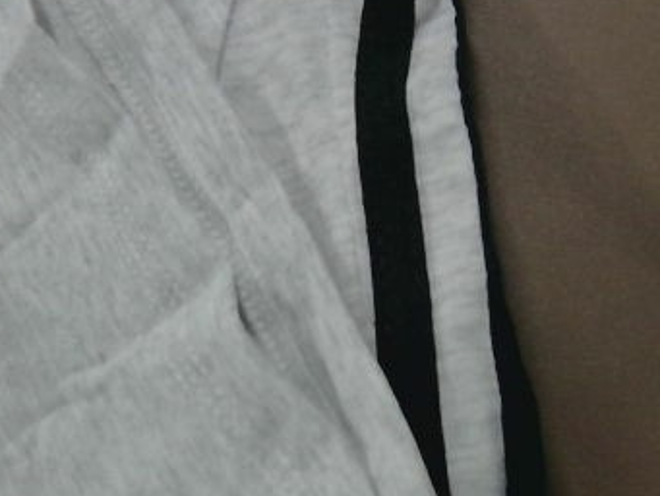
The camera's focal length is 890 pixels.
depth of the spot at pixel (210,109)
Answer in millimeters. 206 millimeters
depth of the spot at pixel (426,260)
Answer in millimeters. 189 millimeters
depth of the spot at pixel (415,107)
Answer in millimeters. 196 millimeters
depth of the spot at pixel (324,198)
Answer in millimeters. 197 millimeters
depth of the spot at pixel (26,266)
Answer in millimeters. 211 millimeters
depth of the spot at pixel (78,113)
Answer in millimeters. 215 millimeters
